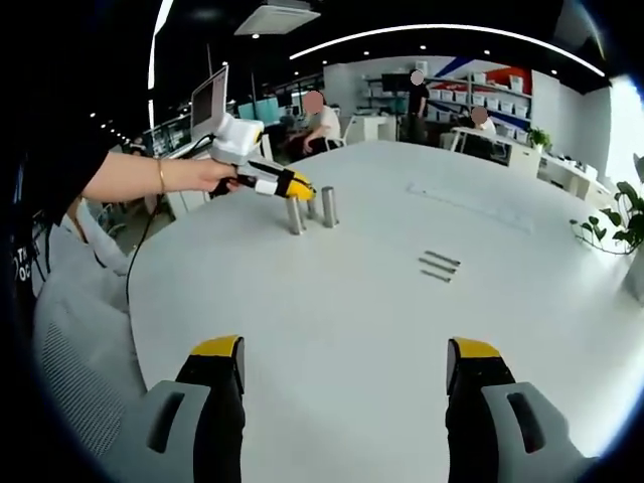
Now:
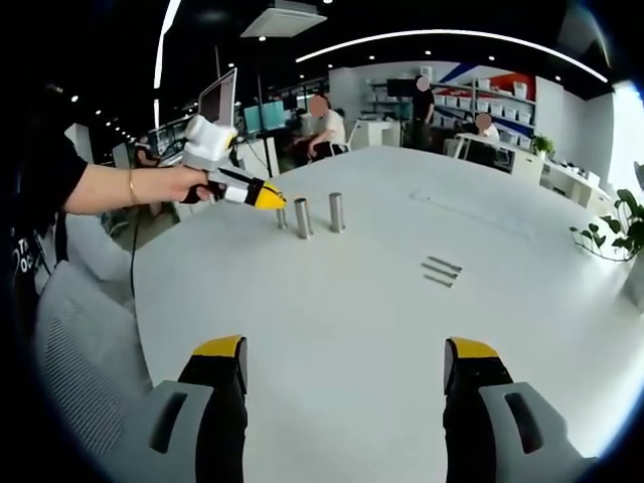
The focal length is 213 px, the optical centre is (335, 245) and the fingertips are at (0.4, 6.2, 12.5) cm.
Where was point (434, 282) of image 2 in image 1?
[432, 277]
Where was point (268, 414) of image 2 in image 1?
[269, 412]
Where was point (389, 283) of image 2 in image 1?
[385, 279]
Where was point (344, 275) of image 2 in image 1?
[339, 271]
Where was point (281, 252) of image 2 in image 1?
[276, 247]
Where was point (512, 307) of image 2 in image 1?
[512, 303]
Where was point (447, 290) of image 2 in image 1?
[445, 285]
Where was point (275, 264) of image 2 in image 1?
[269, 260]
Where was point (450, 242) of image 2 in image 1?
[447, 235]
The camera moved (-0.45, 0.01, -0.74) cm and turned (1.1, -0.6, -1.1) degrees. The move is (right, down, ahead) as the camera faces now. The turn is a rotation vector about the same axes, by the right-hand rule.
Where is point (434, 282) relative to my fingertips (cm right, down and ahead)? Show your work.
Same point in image 1: (432, 277)
Lens distortion: small
Corrected for the turn = (432, 277) rotated by (-1.1, 0.6, 1.1) degrees = (434, 283)
Parallax in y = 283 - 282 = 1 px, too small to triangulate
Depth ≈ 24.8 cm
Right of the camera ≈ 12.5 cm
Down from the camera ≈ 4.7 cm
Offset = (right, down, depth) - fingertips = (12.5, 4.7, 24.8) - (0.4, 6.2, 12.5) = (12.1, -1.5, 12.3) cm
Between the fingers? no
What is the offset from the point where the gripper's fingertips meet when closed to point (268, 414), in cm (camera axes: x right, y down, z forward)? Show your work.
Same point in image 1: (269, 412)
Lens distortion: too large to triangulate
Depth ≈ 13.2 cm
Right of the camera ≈ -5.8 cm
Down from the camera ≈ 14.4 cm
Offset = (right, down, depth) - fingertips = (-5.8, 14.4, 13.2) - (0.4, 6.2, 12.5) = (-6.2, 8.2, 0.7) cm
Between the fingers? no
